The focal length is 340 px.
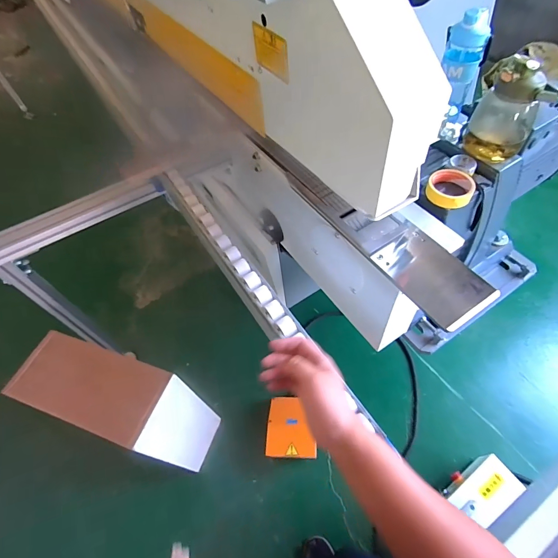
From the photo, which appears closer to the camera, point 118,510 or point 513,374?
point 118,510

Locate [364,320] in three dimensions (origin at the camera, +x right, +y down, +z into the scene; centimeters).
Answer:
(21.2, 9.9, 83.1)

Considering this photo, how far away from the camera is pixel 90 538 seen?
127.6 cm

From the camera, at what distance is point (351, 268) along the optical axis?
0.751m

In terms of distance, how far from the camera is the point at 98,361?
1044mm

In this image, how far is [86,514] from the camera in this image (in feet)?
4.256

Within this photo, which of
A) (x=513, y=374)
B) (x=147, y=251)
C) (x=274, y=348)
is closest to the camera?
(x=274, y=348)

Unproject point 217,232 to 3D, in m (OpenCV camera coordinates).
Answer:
(-0.123, -0.096, 0.710)

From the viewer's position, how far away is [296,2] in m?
0.517

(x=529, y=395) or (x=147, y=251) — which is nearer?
(x=529, y=395)

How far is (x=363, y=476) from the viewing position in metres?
0.371

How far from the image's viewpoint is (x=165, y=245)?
6.039 ft

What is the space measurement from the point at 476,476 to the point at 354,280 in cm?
95.4

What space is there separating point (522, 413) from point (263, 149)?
148.8 cm

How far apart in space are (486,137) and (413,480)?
2.449 ft

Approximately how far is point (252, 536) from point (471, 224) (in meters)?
1.236

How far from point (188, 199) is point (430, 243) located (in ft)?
1.721

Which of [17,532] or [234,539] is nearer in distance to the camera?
[234,539]

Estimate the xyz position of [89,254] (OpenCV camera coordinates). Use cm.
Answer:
(-98.3, -12.8, 183.2)

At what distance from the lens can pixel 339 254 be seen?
771 millimetres

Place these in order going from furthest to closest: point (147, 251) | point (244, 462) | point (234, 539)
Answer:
point (147, 251) > point (244, 462) > point (234, 539)

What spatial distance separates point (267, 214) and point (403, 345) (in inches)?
34.59

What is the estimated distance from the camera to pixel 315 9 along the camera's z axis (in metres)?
0.484
